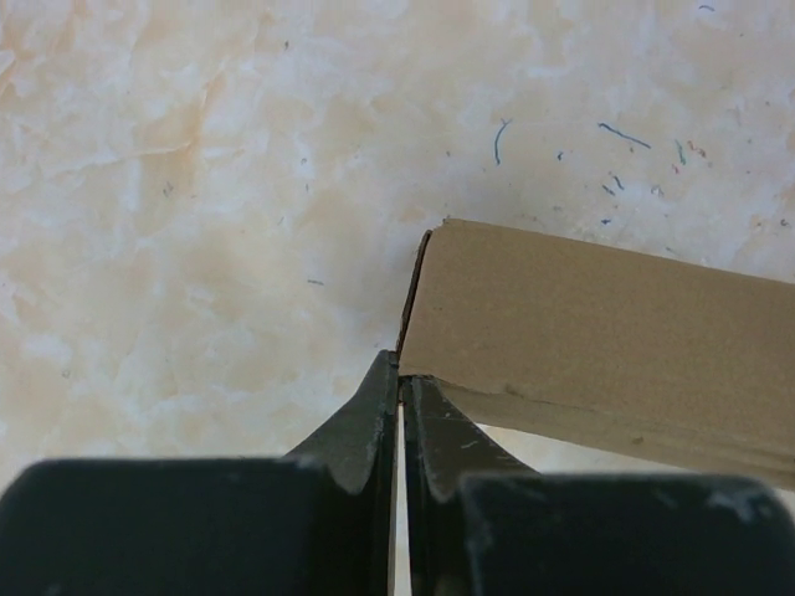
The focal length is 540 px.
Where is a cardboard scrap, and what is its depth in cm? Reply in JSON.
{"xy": [685, 365], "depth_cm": 12.9}
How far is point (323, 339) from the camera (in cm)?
24.5
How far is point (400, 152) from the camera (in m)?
0.24
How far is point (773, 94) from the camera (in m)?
0.23
